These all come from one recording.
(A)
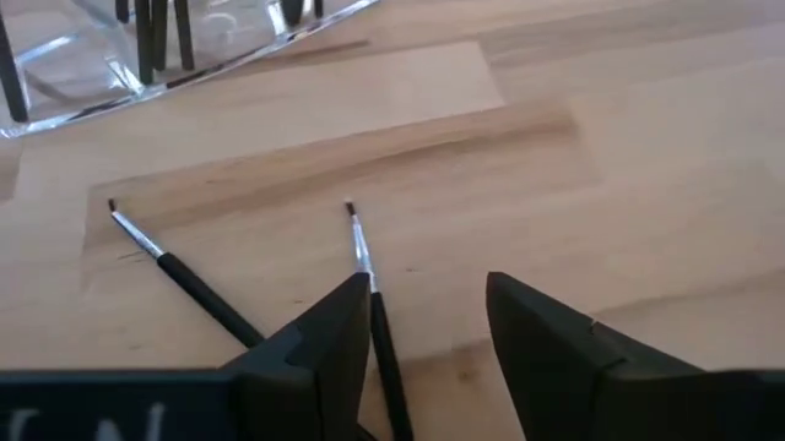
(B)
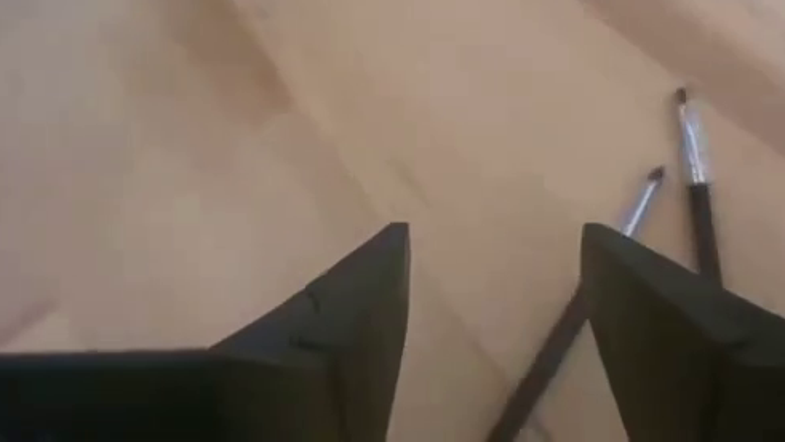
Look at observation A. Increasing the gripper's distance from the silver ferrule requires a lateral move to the right.
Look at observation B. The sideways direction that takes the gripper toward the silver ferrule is right.
